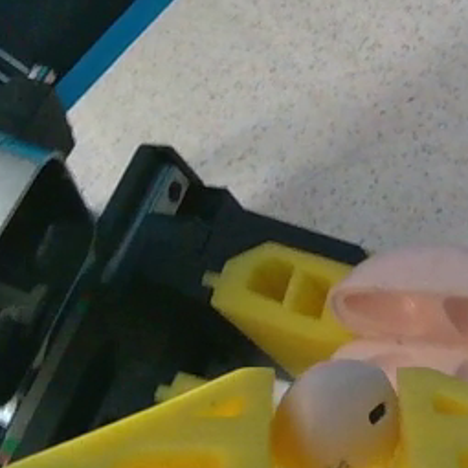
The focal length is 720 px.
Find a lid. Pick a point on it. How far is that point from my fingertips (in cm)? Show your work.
Where the fingertips would meet: at (336, 406), depth: about 9.3 cm
Lid: at (446, 296), depth: about 14.3 cm
Ahead = object depth - fingertip depth = 14.3 - 9.3 = 5.0 cm
Right of the fingertips: about 2.3 cm
Down from the fingertips: about -0.3 cm
Straight-line distance = sqrt(ahead^2 + right^2 + down^2) = sqrt(5.0^2 + 2.3^2 + (-0.3)^2) = 5.5 cm
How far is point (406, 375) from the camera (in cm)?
8.6
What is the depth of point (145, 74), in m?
0.599
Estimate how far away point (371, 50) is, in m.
0.450
